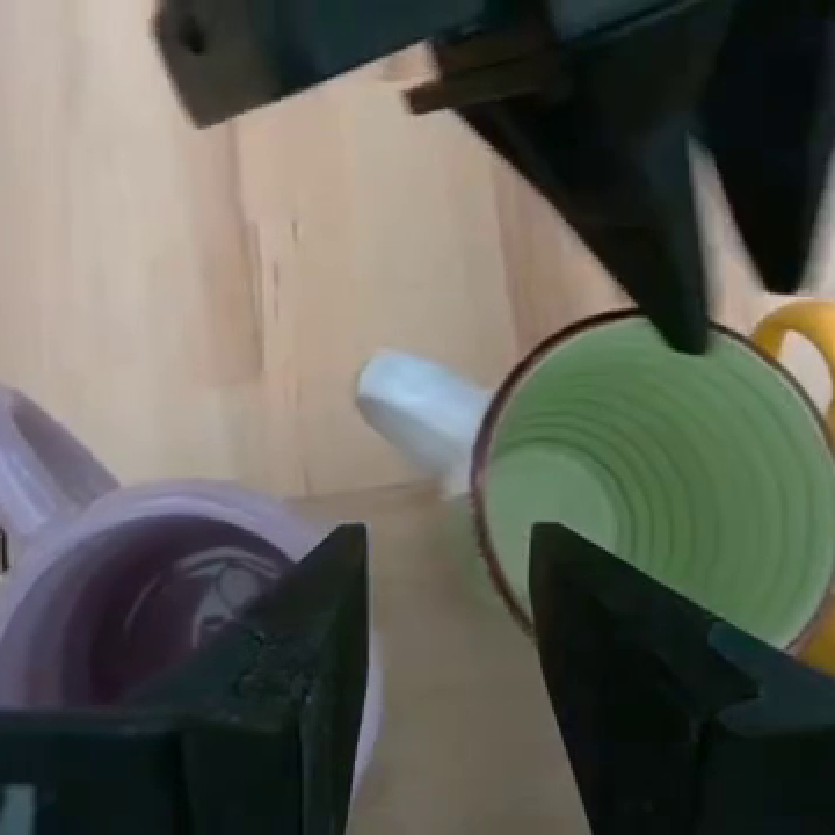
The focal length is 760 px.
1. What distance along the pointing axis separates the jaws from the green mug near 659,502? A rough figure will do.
approx. 0.10 m
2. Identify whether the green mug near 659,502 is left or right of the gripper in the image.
right
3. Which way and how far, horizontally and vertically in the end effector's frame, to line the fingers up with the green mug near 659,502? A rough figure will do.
right 0.07 m, then down 0.04 m
